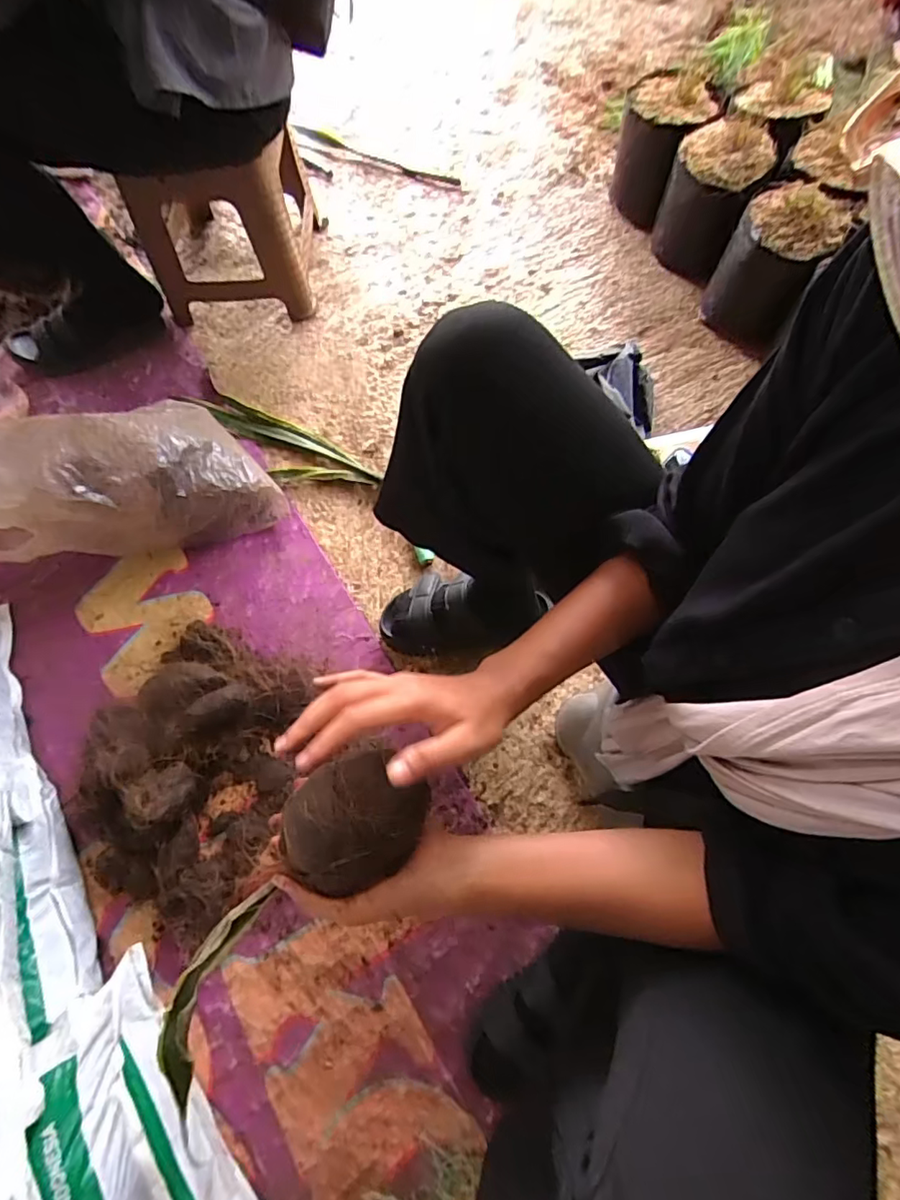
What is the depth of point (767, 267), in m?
0.80
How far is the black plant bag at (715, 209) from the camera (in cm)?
94.2
